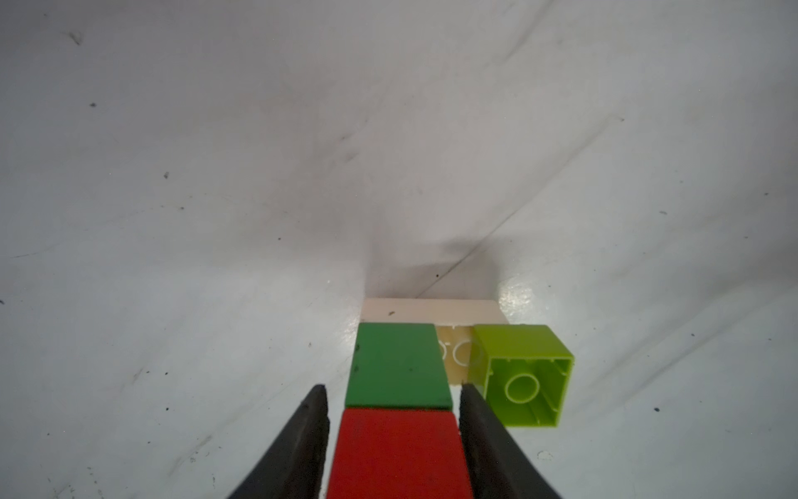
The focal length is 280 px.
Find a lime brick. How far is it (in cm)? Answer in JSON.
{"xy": [522, 371], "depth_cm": 9.9}
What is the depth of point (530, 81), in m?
0.108
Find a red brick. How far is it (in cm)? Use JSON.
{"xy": [397, 453], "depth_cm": 6.5}
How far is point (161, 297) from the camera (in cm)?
13.4
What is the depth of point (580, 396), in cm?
15.5
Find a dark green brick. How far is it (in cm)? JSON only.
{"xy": [397, 367], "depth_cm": 9.0}
